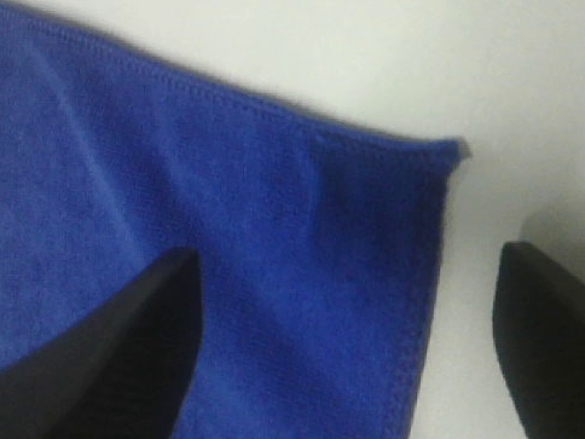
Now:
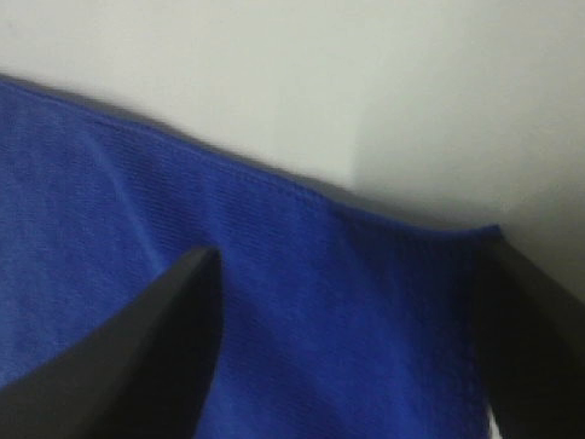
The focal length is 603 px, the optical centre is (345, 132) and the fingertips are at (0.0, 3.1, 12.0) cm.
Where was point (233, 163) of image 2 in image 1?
[187, 78]
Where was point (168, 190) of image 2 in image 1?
[115, 104]
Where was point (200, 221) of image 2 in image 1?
[149, 135]
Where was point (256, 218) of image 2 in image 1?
[210, 131]
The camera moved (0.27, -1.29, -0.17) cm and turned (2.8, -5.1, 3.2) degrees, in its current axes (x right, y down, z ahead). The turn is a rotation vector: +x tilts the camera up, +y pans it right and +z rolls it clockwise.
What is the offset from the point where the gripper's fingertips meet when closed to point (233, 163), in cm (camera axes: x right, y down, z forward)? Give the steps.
Same point in image 1: (187, 78)
Lens distortion: small
Corrected for the turn = (187, 78) rotated by (-2.8, 5.1, -3.2) degrees = (242, 116)
Parallax in y = 116 - 163 = -47 px
Pixels from centre = 116 - 132 = -16 px
Depth = (focal length * move down - pixels from centre * move ahead) / parallax = (603 * (-1.29) - (-16) * (-0.17)) / (-47) = (-777.87 - 2.72) / (-47) = -780.59 / (-47) = 16.6 cm
Right of the camera = (x - centre x) * depth / focal length = (233 - 345) * 16.6 / 603 = -3.1 cm
Down from the camera = (y - centre y) * depth / focal length = (163 - 132) * 16.6 / 603 = 0.9 cm
Offset = (right, down, depth) - fingertips = (-3.1, 0.9, 16.6) - (0.0, 3.1, 12.0) = (-3.1, -2.2, 4.6) cm
Between the fingers? no
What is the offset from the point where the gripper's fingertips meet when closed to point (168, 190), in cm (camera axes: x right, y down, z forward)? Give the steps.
Same point in image 1: (115, 104)
Lens distortion: small
Corrected for the turn = (115, 104) rotated by (-2.8, 5.1, -3.2) degrees = (174, 145)
Parallax in y = 145 - 190 = -45 px
Pixels from centre = 145 - 132 = 13 px
Depth = (focal length * move down - pixels from centre * move ahead) / parallax = (603 * (-1.29) - 13 * (-0.17)) / (-45) = (-777.87 - (-2.21)) / (-45) = -775.66 / (-45) = 17.2 cm
Right of the camera = (x - centre x) * depth / focal length = (168 - 345) * 17.2 / 603 = -5.0 cm
Down from the camera = (y - centre y) * depth / focal length = (190 - 132) * 17.2 / 603 = 1.7 cm
Offset = (right, down, depth) - fingertips = (-5.0, 1.7, 17.2) - (0.0, 3.1, 12.0) = (-5.0, -1.4, 5.2) cm
Between the fingers? no
